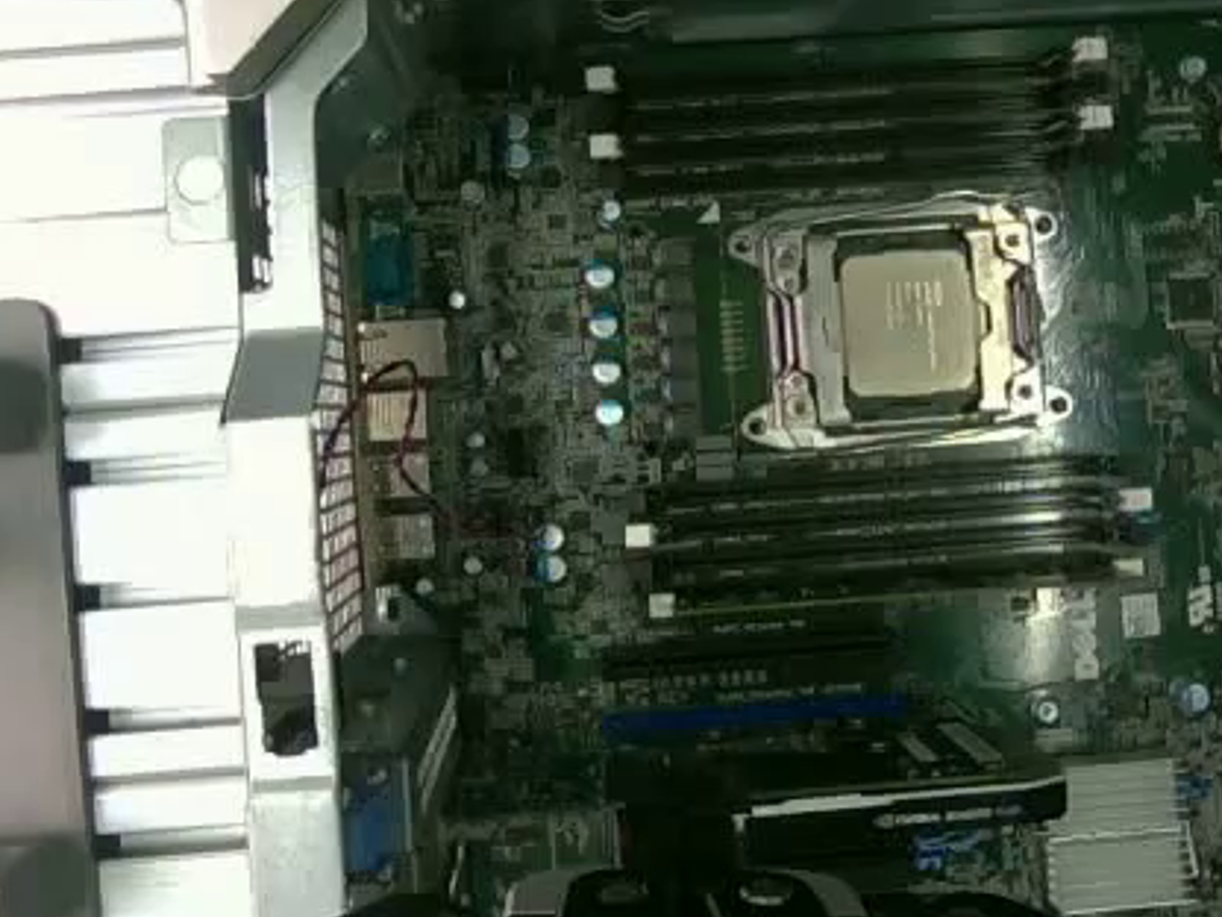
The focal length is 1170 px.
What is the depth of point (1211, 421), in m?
0.361
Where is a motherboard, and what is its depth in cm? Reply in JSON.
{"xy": [847, 448], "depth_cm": 35.7}
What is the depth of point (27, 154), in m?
0.376
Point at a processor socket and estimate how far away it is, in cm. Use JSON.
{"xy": [906, 321], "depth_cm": 35.3}
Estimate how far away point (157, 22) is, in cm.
37.8
